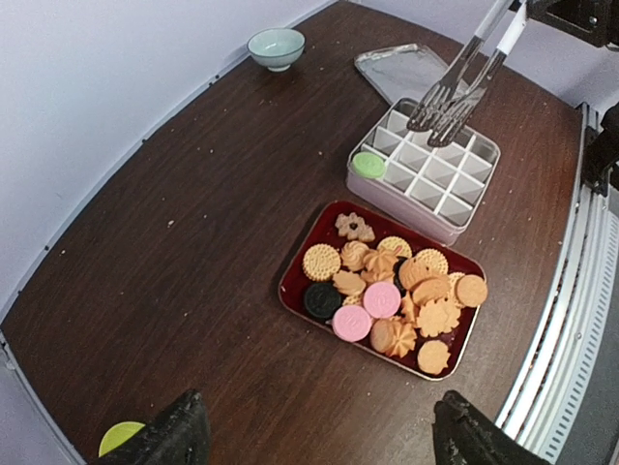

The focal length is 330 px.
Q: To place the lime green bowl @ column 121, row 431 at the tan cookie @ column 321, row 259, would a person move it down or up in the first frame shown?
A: up
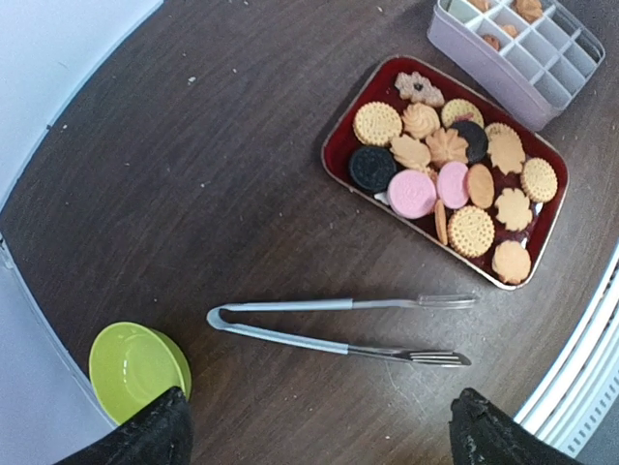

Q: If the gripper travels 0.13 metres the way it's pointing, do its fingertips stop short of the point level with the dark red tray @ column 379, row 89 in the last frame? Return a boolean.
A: true
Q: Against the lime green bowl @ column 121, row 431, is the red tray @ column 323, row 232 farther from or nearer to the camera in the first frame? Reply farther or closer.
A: farther
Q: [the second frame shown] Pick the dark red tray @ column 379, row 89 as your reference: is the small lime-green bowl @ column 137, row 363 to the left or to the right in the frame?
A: left
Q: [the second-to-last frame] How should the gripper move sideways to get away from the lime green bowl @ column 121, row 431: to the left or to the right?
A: right
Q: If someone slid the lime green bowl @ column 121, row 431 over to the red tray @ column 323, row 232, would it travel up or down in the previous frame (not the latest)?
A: up
